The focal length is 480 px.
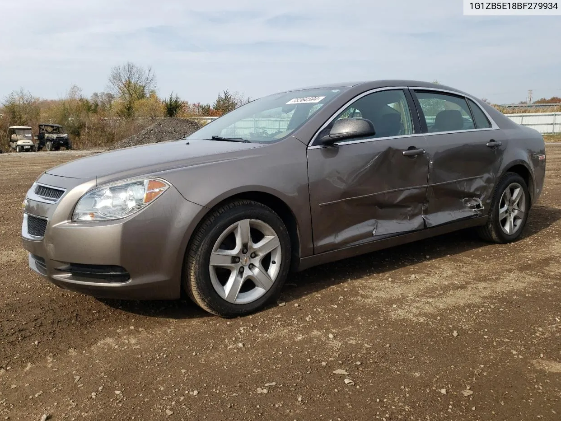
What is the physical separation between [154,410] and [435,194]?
302 cm

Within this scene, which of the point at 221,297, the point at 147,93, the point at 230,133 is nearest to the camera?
the point at 221,297

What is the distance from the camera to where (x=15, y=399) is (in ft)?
7.85

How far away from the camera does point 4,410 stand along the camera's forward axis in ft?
7.57

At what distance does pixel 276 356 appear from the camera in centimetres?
277

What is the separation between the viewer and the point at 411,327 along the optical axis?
10.2ft

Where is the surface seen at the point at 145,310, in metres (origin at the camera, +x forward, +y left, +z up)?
(3.48, 0.97, -0.72)

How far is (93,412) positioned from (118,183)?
1316 mm

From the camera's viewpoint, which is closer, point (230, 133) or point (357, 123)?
point (357, 123)

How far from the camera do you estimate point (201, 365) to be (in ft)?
8.79

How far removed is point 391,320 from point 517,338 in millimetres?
754

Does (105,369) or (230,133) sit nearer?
(105,369)

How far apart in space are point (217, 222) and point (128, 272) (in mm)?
621

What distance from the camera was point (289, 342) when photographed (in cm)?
293

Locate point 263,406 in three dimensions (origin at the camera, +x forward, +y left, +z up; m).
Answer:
(2.28, 0.08, -0.92)

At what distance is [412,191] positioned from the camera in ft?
13.5

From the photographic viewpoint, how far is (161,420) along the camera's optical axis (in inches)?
86.5

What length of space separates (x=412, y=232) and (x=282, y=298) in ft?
4.34

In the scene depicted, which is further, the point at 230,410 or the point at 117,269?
the point at 117,269

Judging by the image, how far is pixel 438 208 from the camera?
435 cm

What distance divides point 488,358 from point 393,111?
2257 millimetres

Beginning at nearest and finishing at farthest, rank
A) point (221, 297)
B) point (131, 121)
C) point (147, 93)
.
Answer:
point (221, 297) → point (131, 121) → point (147, 93)

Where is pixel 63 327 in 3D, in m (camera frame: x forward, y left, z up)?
(3.20, 1.43, -0.77)
